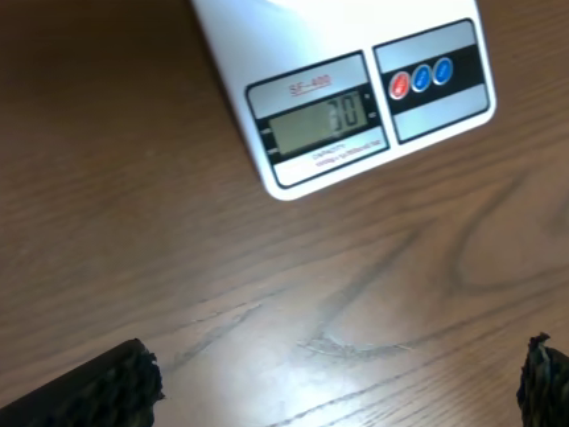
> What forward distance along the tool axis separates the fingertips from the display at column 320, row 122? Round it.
About 0.16m.
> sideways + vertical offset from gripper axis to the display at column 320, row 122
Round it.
0.01m to the left; 0.02m up.
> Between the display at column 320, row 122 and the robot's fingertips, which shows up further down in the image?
The robot's fingertips.
